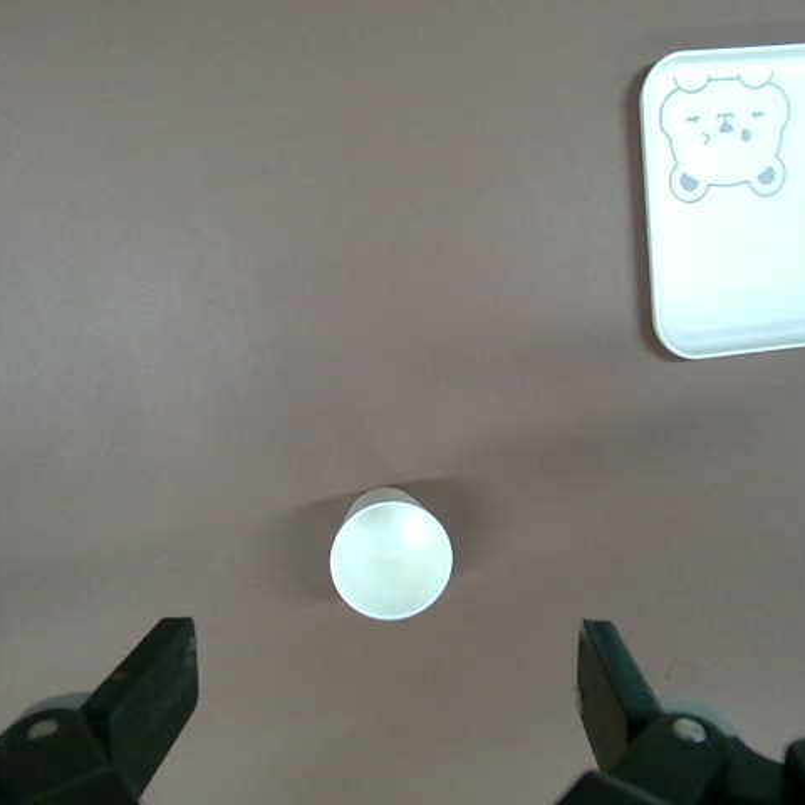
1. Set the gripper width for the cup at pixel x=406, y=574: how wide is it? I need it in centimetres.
7.7 centimetres.
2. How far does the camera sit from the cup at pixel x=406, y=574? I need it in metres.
0.412 metres.
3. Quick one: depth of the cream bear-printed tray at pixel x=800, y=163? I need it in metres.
0.491 metres.
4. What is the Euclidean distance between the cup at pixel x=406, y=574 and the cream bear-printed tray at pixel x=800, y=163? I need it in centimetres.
42.4 centimetres.
